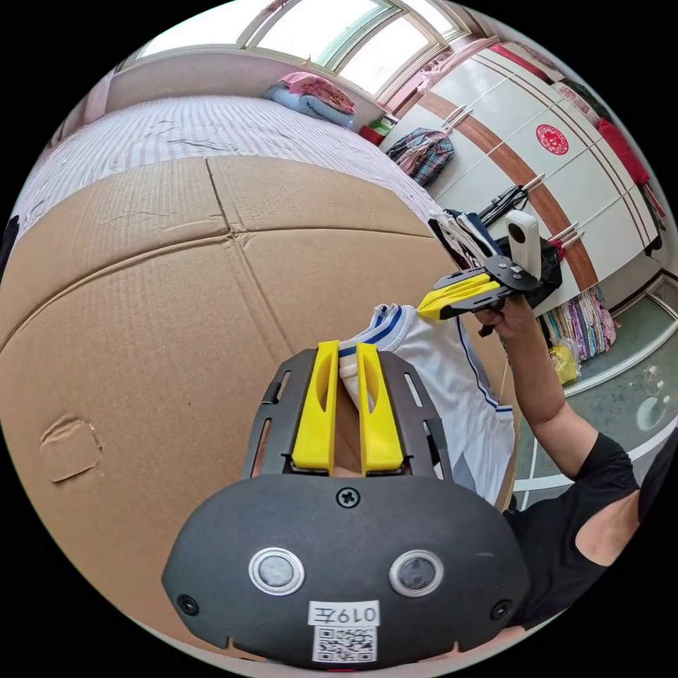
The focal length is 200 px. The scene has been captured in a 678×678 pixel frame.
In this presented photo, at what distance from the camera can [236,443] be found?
17.6 centimetres

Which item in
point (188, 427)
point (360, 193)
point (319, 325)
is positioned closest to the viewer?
point (188, 427)

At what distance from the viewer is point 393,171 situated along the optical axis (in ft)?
3.944

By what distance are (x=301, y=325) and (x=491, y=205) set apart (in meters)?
2.711

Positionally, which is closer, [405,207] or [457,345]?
[457,345]

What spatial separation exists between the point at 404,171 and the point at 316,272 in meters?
2.648

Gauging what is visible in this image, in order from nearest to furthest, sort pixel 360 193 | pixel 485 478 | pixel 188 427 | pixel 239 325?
pixel 188 427 → pixel 239 325 → pixel 485 478 → pixel 360 193

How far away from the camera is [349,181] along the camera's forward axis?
58.4cm

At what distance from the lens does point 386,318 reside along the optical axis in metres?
0.310

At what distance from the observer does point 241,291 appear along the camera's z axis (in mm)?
241

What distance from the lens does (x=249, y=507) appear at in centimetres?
4.3

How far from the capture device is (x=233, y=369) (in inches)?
7.99

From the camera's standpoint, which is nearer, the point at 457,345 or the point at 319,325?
the point at 319,325

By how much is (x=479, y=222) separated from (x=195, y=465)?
154.7 cm

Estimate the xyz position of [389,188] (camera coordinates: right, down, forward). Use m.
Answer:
(0.261, -0.847, 0.885)

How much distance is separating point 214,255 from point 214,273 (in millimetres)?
35

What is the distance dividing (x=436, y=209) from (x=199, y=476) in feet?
6.038

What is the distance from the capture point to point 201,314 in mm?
203

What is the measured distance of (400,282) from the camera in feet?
1.475

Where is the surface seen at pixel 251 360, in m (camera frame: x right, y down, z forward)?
(-0.105, 0.021, 0.217)

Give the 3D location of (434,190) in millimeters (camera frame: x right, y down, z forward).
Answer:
(1210, -1992, 1976)

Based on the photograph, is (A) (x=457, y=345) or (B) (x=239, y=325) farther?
(A) (x=457, y=345)

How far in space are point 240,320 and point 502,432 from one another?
70.3 centimetres
